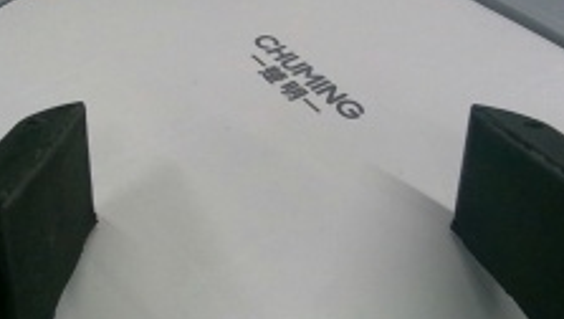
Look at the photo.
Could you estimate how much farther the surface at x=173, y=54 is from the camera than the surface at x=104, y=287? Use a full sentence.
The distance from the camera to the surface at x=173, y=54 exceeds that to the surface at x=104, y=287 by 6 centimetres.
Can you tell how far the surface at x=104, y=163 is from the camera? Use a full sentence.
The camera is separated from the surface at x=104, y=163 by 12 centimetres.
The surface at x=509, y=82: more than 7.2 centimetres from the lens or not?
Yes
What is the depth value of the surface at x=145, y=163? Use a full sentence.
The distance from the camera to the surface at x=145, y=163 is 12 centimetres.
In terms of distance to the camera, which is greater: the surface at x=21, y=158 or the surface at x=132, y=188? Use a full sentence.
In this photo, of the surface at x=21, y=158 and the surface at x=132, y=188, the more distant one is the surface at x=132, y=188.
